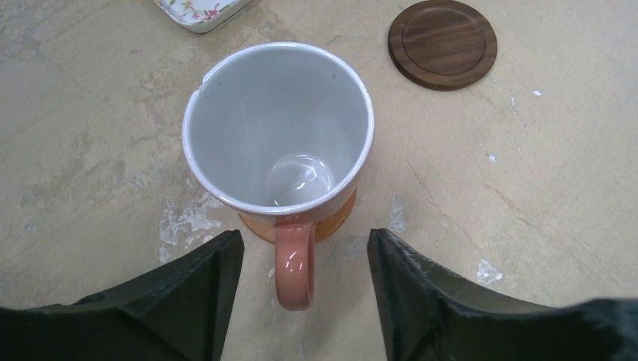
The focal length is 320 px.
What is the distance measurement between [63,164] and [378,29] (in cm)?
28.2

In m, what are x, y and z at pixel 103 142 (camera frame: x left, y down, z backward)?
(0.178, -0.033, -0.258)

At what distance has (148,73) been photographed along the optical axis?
0.907ft

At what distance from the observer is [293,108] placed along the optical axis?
182 mm

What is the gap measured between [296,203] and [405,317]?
0.14 meters

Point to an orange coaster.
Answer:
[335,221]

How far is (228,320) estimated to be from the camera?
128mm

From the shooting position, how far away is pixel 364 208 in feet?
0.77

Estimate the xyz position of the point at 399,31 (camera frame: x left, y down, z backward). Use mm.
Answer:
(-64, -128, -272)

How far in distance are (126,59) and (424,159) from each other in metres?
0.27

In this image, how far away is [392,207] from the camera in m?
0.23

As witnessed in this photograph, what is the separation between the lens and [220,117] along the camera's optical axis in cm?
15.6

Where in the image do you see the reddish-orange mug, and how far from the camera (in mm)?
(279, 128), 197 mm

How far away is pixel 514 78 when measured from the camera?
10.31 inches

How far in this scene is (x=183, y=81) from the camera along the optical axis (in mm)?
272

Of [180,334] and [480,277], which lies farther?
[480,277]

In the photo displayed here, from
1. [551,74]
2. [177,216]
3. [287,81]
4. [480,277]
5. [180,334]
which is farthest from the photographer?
[551,74]

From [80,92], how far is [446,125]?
1.005ft

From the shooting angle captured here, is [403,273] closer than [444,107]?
Yes
